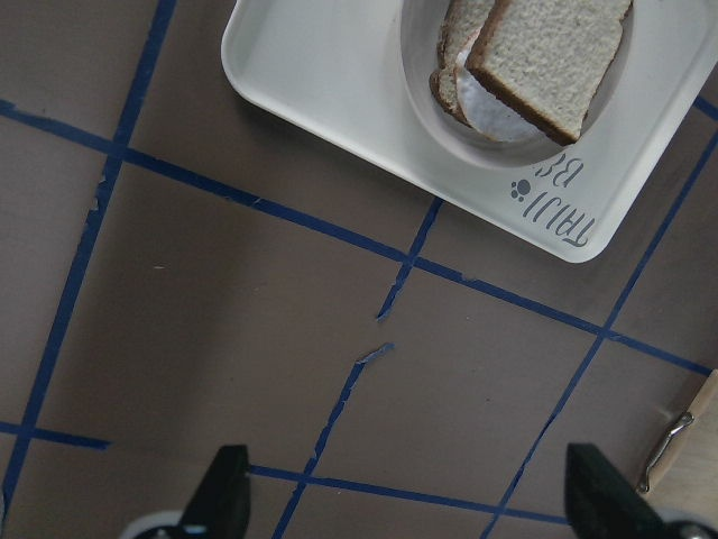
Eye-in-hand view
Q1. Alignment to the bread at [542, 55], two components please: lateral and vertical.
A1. To aim the arm at the bread at [542, 55], jog it 11.8 cm right and 18.9 cm up.

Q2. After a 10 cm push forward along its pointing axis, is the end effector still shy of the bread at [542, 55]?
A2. yes

